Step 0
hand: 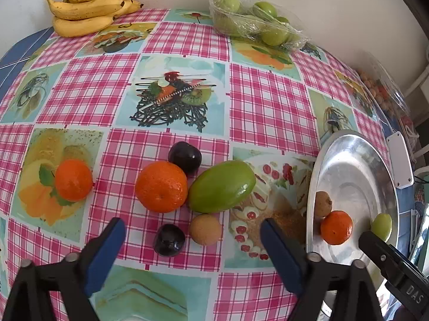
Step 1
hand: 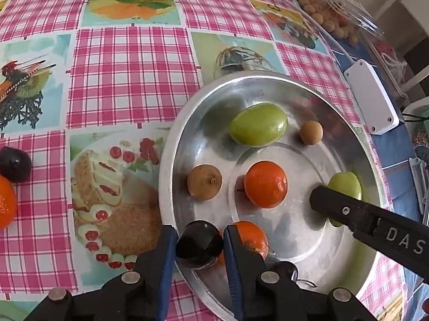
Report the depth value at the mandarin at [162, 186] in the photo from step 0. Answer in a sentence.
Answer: The depth is 126 mm.
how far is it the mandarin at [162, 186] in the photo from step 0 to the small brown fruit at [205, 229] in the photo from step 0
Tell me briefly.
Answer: roughly 45 mm
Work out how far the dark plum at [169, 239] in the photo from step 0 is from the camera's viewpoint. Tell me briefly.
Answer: Approximately 125 mm.
